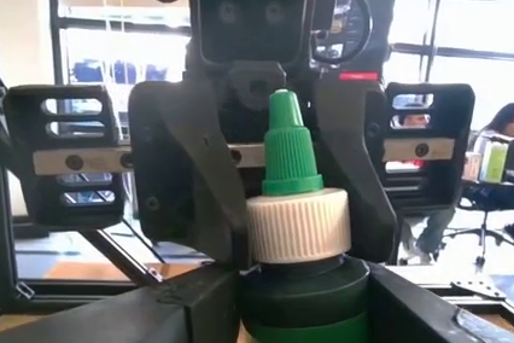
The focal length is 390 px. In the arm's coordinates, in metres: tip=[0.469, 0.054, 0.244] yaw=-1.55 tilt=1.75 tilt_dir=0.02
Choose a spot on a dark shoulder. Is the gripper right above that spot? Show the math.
Dark shoulder: at (302, 292)
Spot straight below the gripper: (303, 273)
Gap right in the image: about -0.002 m
Gap up in the image: about -0.022 m
Image right, in the arm's axes = (cos(yaw), sin(yaw)) = (cos(-1.55), sin(-1.55)) = (0.021, -1.000)
Image up, in the arm's axes = (-sin(yaw), cos(yaw)) = (1.000, 0.021)
Move = gap right * image right + gap up * image up = -0.002 * (0.021, -1.000) + (-0.022) * (1.000, 0.021) = (-0.022, 0.002) m
Goal = tip + move = (0.469, 0.054) + (-0.022, 0.002) = (0.447, 0.056) m
Distance to move = sqrt((-0.022)^2 + 0.002^2) = 0.022 m
Lined up (within 0.02 m)? 0.022 >= 0.02, so no
